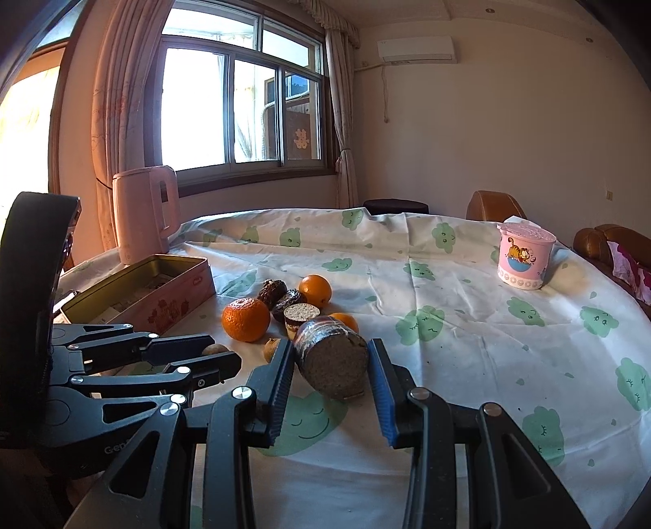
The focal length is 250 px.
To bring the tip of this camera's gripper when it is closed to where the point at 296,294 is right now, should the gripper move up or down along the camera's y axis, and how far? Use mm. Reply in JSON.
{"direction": "up", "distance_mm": 22}

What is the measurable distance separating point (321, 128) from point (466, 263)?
2.250 m

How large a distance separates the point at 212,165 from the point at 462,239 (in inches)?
57.74

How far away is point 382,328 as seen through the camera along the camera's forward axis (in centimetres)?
23.4

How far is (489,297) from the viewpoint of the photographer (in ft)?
0.905

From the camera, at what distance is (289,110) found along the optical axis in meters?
1.788

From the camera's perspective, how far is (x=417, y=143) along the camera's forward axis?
6.832ft

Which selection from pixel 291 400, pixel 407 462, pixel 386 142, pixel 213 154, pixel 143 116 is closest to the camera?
pixel 407 462

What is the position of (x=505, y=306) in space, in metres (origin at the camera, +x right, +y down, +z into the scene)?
(0.221, 0.033, 0.254)

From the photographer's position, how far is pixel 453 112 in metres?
1.757

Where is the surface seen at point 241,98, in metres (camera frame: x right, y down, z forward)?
(-0.618, -1.295, 1.355)

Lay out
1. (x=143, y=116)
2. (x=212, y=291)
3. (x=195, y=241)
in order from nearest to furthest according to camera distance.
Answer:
(x=212, y=291)
(x=195, y=241)
(x=143, y=116)

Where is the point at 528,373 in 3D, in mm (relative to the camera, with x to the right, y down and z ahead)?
(174, 81, 154)

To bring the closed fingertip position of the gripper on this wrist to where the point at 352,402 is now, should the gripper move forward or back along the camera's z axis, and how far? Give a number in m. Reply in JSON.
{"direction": "forward", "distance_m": 0.030}

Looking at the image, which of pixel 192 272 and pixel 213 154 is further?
pixel 213 154

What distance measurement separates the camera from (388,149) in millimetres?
2255

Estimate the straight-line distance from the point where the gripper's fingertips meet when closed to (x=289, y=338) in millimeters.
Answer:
108

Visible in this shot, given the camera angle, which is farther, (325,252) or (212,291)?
(325,252)

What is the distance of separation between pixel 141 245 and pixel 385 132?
2482 mm

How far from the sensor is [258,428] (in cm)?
6.4

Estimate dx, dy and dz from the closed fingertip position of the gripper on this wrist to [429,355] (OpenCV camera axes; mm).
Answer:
(85, 27, 64)

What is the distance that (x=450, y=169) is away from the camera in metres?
2.018

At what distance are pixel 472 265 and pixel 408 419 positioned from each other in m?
0.376

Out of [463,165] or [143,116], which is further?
[463,165]

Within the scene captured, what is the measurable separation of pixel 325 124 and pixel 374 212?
102.9 cm

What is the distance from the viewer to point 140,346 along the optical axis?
0.127 meters

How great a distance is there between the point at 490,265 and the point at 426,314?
0.225m
